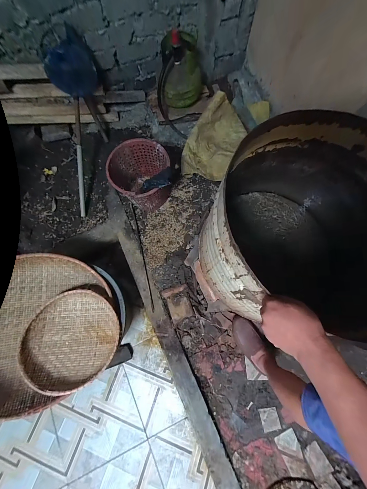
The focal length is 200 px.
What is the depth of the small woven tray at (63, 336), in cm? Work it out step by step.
Edges: (69, 291), (69, 394)
Actual size ≈ 41.7 cm
Size in the image = 394 - 291 = 103 px
Distance from the camera = focal length * actual size / size in the image = 200 * 41.7 / 103 = 81.0 cm
